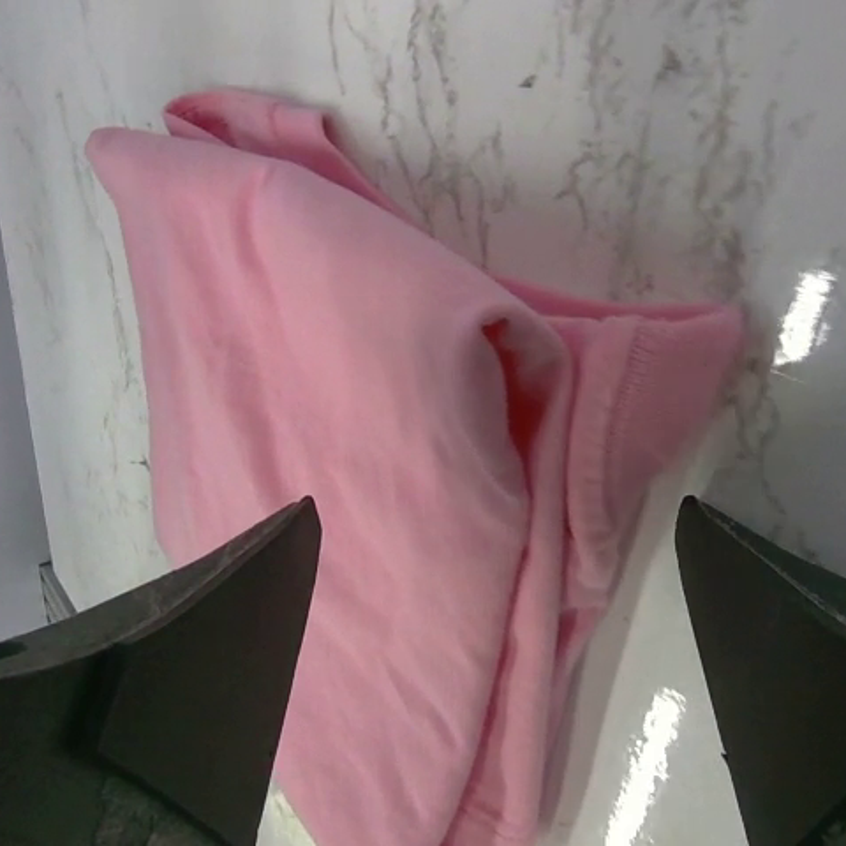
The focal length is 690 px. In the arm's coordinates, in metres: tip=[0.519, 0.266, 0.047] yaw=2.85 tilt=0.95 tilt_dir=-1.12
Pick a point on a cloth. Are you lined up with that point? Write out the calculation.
Cloth: at (476, 427)
Going straight down, the gripper lands at: (508, 516)
Gap right in the image ≈ -0.005 m
Gap up in the image ≈ 0.020 m
Image right, in the arm's axes = (cos(yaw), sin(yaw)) = (cos(2.85), sin(2.85)) = (-0.958, 0.287)
Image up, in the arm's axes = (-sin(yaw), cos(yaw)) = (-0.287, -0.958)
Move = gap right × image right + gap up × image up = -0.005 × (-0.958, 0.287) + 0.020 × (-0.287, -0.958) = (-0.001, -0.021) m
Goal = tip + move = (0.519, 0.266) + (-0.001, -0.021) = (0.518, 0.245) m
Distance to move = √((-0.001)² + (-0.021)²) = 0.021 m
Lined up (within 0.02 m)? 0.021 ≥ 0.02, so no
